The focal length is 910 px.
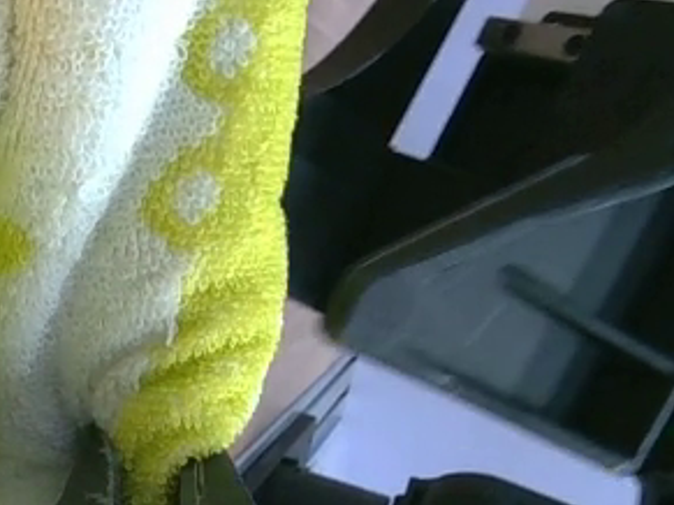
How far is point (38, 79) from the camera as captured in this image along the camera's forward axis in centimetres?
11.4

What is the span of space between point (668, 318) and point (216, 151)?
11.1 centimetres

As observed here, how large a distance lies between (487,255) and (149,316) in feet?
0.227

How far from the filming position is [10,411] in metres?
0.125

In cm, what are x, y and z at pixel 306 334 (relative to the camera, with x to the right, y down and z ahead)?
(-1.8, 4.7, 52.3)

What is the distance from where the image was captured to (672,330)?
7.57 inches

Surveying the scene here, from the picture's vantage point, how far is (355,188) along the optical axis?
24.5 centimetres

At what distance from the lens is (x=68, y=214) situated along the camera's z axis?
0.119m

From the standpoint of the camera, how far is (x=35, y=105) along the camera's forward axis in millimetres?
115

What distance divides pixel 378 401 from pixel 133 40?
0.675 metres

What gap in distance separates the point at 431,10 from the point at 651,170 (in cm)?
8.9

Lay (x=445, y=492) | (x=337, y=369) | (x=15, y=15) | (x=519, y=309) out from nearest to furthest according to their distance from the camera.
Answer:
(x=15, y=15), (x=519, y=309), (x=445, y=492), (x=337, y=369)

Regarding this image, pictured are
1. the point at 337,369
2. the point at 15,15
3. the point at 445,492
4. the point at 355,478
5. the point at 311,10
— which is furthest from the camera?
the point at 355,478

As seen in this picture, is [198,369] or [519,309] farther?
[519,309]

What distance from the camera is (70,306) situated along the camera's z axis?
12.3 cm

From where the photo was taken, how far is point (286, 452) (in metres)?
0.493

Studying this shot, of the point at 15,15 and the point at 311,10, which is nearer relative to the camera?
the point at 15,15

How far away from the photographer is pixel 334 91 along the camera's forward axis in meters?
0.231

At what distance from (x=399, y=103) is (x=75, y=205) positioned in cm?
14.3

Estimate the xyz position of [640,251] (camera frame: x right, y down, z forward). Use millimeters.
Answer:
(60, 0, 196)

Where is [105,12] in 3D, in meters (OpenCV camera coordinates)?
(-0.029, -0.030, 0.113)
